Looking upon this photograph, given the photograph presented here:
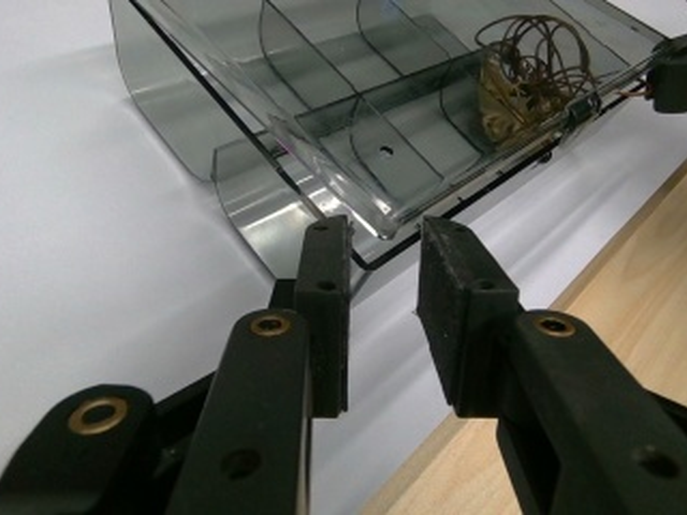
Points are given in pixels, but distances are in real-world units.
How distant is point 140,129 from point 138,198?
0.031m

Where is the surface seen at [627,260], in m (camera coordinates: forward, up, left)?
(0.235, -0.002, -0.146)

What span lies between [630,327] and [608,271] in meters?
0.029

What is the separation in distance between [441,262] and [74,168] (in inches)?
5.21

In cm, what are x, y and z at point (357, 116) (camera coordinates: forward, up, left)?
(19.2, 5.8, -0.6)

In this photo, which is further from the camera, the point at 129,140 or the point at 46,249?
the point at 129,140

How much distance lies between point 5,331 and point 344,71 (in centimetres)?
16.8

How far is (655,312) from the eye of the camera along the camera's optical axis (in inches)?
8.73

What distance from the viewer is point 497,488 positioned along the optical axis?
157 millimetres

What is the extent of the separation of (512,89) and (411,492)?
174 millimetres

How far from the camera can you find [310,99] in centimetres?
19.2

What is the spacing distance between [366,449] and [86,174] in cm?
12.3

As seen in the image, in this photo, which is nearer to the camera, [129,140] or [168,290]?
[168,290]

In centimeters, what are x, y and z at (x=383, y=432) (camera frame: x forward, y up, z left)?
(13.5, -5.1, -1.2)

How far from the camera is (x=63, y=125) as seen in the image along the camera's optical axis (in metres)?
0.159

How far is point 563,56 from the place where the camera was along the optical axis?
21.4 centimetres

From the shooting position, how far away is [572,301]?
208 millimetres

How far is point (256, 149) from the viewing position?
4.60 inches

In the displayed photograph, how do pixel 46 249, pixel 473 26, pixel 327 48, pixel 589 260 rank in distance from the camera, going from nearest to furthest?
pixel 46 249, pixel 589 260, pixel 327 48, pixel 473 26

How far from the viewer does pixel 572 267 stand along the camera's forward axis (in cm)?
19.5

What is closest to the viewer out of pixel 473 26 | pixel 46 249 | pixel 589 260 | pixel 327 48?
pixel 46 249

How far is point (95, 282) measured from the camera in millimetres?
134

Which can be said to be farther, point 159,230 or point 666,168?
point 666,168
